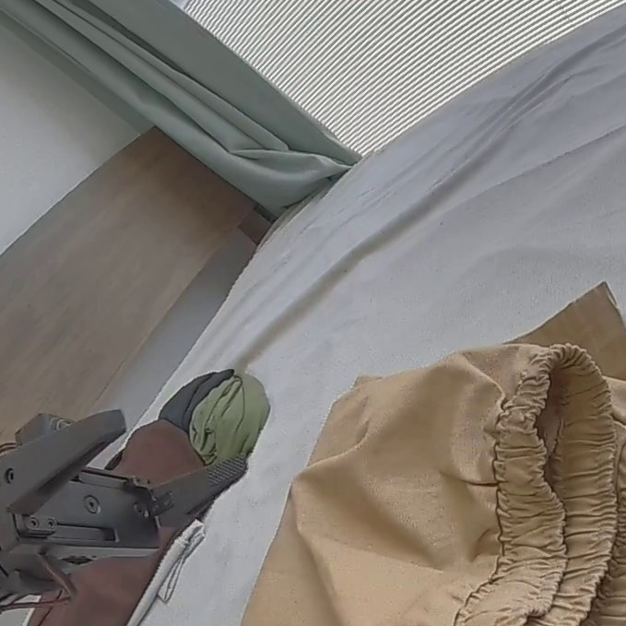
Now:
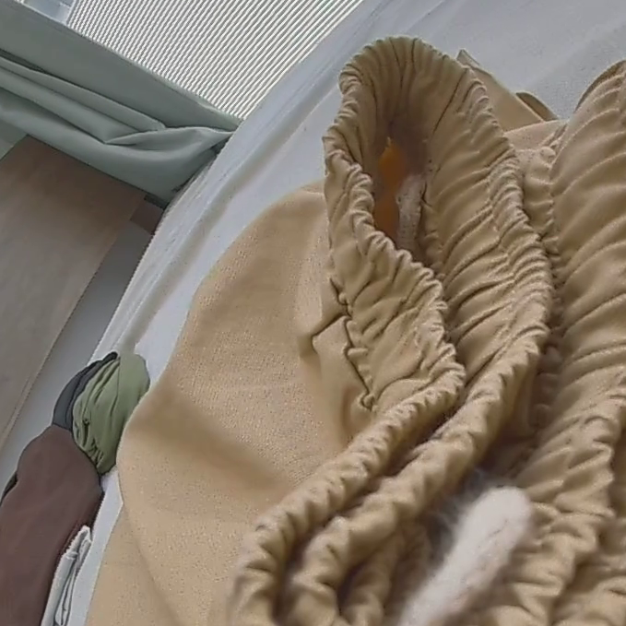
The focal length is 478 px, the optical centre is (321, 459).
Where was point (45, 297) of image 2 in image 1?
[150, 286]
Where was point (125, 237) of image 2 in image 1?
[232, 242]
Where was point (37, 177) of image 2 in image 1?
[158, 169]
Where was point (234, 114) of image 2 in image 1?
[352, 148]
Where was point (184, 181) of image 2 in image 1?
[295, 202]
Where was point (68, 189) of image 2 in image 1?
[185, 187]
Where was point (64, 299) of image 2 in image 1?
[166, 291]
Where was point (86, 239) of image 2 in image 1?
[196, 238]
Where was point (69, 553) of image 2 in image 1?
[181, 541]
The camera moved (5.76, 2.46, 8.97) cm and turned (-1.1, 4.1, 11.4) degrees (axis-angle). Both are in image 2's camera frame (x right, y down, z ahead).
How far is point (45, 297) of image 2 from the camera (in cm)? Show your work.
Match in image 1: (150, 286)
Lens distortion: too large to triangulate
Estimated depth ≈ 98.6 cm
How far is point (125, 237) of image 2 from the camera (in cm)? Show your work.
Match in image 1: (232, 242)
Lens distortion: too large to triangulate
Estimated depth ≈ 115.4 cm
